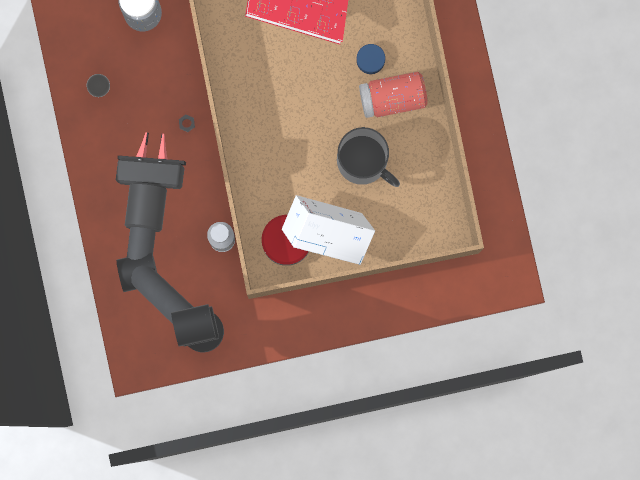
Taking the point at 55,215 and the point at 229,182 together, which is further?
the point at 55,215

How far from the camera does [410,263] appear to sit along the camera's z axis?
3.912 metres

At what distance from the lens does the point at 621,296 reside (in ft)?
16.042

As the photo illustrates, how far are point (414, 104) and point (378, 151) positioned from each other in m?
0.106

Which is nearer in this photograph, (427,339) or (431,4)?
(431,4)

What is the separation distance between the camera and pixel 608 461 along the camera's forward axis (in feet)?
15.949

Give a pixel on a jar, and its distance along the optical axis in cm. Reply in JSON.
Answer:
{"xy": [393, 95], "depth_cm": 396.5}

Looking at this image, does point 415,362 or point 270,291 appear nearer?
point 270,291

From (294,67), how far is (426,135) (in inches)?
10.04

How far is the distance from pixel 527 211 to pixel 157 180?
1316mm

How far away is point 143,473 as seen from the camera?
4854mm

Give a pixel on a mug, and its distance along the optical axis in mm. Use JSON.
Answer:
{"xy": [364, 157], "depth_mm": 4016}

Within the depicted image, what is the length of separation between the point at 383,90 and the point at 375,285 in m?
0.333

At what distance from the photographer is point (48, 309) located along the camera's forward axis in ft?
15.989

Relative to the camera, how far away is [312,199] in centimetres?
401.3

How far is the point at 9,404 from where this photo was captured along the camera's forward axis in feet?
12.701

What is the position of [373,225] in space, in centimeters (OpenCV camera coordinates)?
(9.1, -2.5, 401.0)

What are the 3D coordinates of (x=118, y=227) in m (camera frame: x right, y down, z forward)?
(-0.344, -0.021, 4.010)

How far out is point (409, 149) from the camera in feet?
13.193
